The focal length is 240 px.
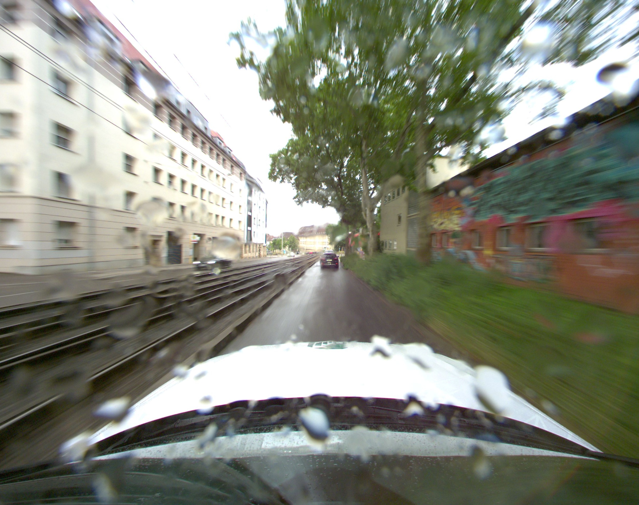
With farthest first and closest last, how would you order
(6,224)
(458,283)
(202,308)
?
(6,224) → (202,308) → (458,283)

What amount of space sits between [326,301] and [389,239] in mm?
24308

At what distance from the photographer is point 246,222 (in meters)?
47.9

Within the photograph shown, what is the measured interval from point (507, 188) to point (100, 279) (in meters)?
21.1

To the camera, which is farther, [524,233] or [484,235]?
[484,235]

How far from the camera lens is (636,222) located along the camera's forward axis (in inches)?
202

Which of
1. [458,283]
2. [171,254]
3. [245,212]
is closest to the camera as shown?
[458,283]

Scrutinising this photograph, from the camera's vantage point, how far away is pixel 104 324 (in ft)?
17.2

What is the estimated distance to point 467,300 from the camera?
4.10 metres

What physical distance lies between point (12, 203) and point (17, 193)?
2.06 feet

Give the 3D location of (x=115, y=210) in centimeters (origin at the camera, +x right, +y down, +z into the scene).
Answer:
(-1590, -305, 1824)

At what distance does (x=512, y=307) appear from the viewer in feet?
10.9

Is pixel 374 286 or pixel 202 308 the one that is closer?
pixel 202 308

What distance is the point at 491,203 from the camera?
9.66 m

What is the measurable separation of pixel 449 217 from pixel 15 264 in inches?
945

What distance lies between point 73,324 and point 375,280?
770 centimetres

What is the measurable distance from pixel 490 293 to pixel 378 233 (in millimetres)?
35303

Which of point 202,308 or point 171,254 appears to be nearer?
point 202,308

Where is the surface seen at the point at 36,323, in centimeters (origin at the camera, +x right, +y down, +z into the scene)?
(-579, 145, 482)

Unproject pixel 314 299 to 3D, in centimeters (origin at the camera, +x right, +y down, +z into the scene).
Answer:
(-28, 153, 758)

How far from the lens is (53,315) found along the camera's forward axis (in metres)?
5.20

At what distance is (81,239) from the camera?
1575 centimetres

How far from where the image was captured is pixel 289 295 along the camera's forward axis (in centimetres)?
850
